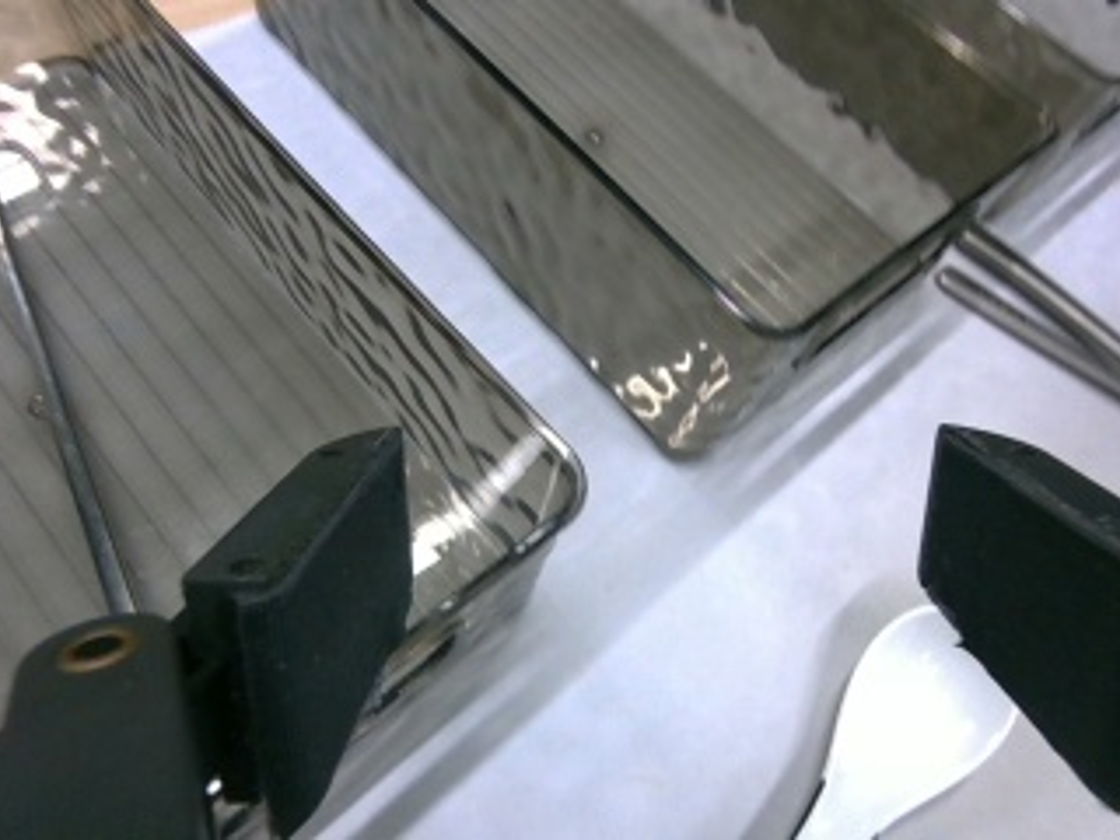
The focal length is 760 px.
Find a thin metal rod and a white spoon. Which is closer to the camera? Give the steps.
Thin metal rod: at (110, 568), depth ≈ 19.5 cm
White spoon: at (925, 719), depth ≈ 21.9 cm
Comparison: 19.5 < 21.9
Closer: thin metal rod
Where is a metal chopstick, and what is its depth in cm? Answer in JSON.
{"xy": [1079, 344], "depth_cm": 30.5}
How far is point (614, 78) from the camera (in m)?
0.327
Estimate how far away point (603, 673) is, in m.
0.211
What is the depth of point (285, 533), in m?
0.072
